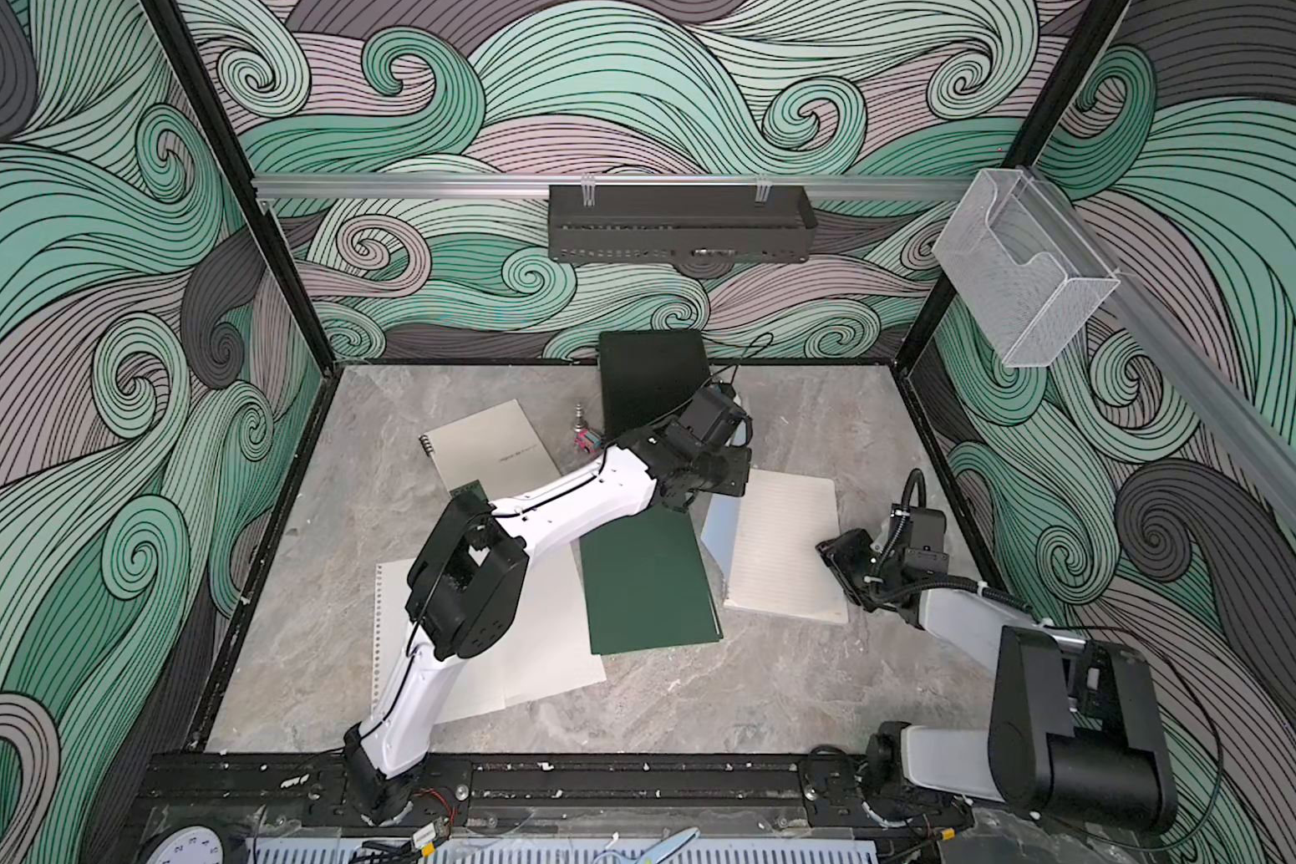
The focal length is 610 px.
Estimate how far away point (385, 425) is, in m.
1.138
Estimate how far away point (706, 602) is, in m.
0.914
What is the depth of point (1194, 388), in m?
0.655
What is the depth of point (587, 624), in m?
0.891
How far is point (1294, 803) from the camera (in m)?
0.586
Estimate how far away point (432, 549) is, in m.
0.553
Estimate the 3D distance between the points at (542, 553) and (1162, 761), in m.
0.471
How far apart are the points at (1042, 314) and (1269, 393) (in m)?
0.223
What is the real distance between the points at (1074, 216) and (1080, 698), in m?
0.677
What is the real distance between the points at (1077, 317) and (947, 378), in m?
0.373
